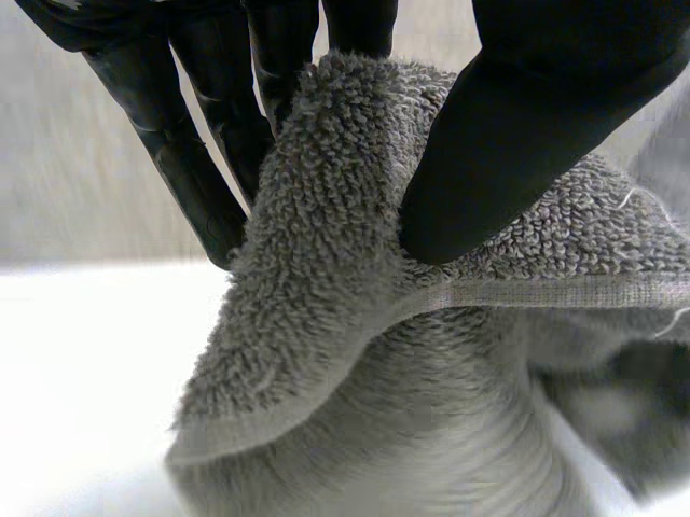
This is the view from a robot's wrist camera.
Prompt: Camera-to-point x=65, y=70 range?
Response: 533 mm.

Prompt: i need the depth for point x=44, y=219
Response: 567 mm.

Prompt: How far away from the viewer does point x=664, y=138 sit?
Response: 1214 mm.

Prompt: Need depth of point x=2, y=220 from the camera.
Response: 545 mm.

Prompt: Ranking point x=101, y=280 and point x=70, y=391 by distance from the camera, which comes out farther?
Response: Point x=101, y=280.

